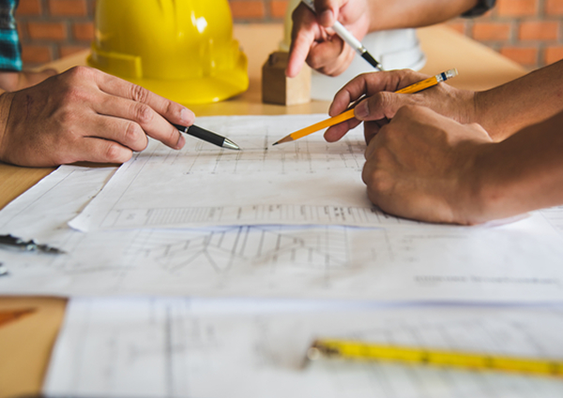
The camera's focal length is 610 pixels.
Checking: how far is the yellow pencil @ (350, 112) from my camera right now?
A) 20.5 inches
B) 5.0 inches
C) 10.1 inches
A
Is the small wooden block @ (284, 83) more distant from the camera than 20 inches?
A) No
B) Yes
B
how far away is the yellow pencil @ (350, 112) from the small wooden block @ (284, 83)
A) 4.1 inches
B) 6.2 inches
B
